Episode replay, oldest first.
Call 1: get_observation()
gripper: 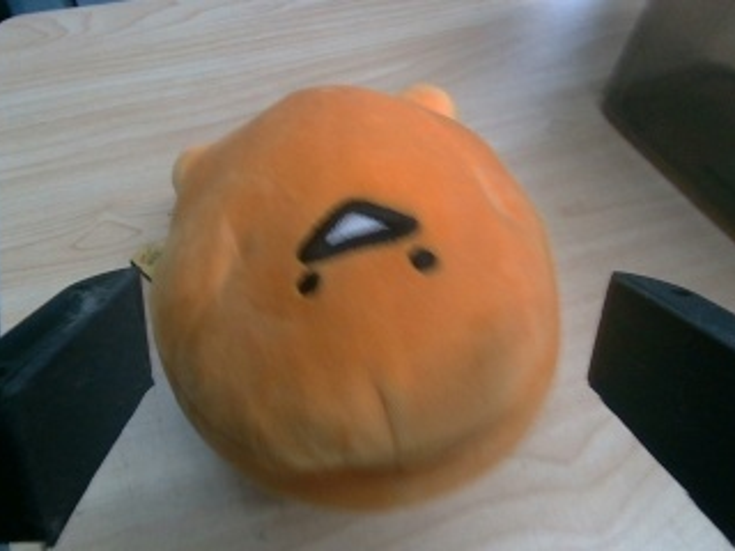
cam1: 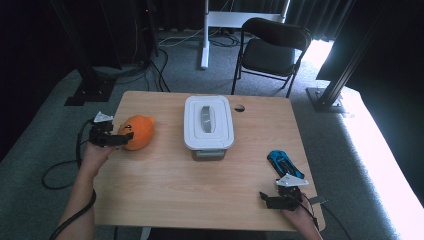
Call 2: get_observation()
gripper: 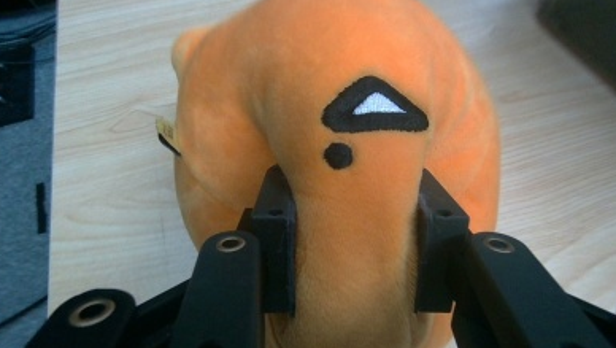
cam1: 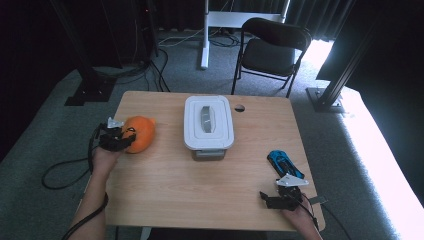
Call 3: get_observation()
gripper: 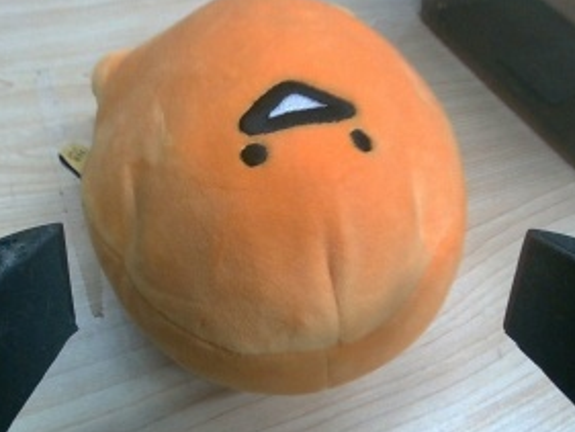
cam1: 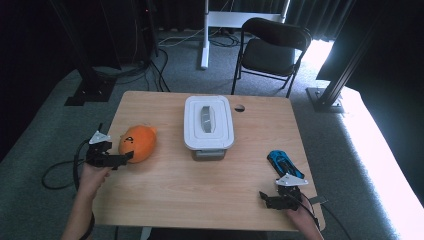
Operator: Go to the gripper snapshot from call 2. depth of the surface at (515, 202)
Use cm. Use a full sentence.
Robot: The camera is separated from the surface at (515, 202) by 18.4 centimetres.
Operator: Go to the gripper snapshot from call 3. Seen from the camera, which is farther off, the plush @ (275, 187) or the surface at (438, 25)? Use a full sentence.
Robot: Of the plush @ (275, 187) and the surface at (438, 25), the camera is farther from the surface at (438, 25).
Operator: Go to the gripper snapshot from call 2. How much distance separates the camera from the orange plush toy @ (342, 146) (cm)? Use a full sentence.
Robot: From where the picture was taken, the orange plush toy @ (342, 146) is about 7.9 centimetres away.
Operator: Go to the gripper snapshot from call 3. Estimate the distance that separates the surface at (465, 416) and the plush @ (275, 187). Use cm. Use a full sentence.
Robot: The surface at (465, 416) and the plush @ (275, 187) are 13.8 centimetres apart.
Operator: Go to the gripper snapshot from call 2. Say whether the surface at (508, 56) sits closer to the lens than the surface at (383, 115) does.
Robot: no
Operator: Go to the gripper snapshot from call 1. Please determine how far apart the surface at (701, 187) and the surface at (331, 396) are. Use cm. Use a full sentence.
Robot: A straight line from the surface at (701, 187) to the surface at (331, 396) would be 27.3 centimetres long.
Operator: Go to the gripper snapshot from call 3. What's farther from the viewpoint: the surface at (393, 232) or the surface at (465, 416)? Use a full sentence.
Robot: Ranking the surface at (393, 232) and the surface at (465, 416) by depth, the farther comes out as the surface at (465, 416).
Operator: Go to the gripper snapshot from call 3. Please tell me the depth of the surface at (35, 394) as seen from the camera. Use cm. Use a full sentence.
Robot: Measured from the camera, the surface at (35, 394) is 15.4 centimetres away.
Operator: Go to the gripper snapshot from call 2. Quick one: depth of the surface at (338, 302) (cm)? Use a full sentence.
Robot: The distance from the camera to the surface at (338, 302) comes out to 7.8 centimetres.
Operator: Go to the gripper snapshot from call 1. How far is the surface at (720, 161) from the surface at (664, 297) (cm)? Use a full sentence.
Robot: The segment joining the surface at (720, 161) and the surface at (664, 297) has a length of 27.5 centimetres.
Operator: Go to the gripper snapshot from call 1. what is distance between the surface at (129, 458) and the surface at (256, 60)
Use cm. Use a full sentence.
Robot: The distance separating the surface at (129, 458) and the surface at (256, 60) is roughly 24.2 centimetres.
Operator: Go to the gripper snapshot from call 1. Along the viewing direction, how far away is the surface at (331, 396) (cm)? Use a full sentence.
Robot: Seen from the camera, the surface at (331, 396) lies at a depth of 11.8 centimetres.
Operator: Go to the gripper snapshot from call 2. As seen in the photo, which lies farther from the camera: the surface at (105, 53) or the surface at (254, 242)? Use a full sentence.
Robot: Measured from the camera, the farther of the surface at (105, 53) and the surface at (254, 242) is the surface at (105, 53).
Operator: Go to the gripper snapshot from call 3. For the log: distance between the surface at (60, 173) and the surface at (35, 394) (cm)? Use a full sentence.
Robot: The distance of the surface at (60, 173) from the surface at (35, 394) is about 10.3 centimetres.
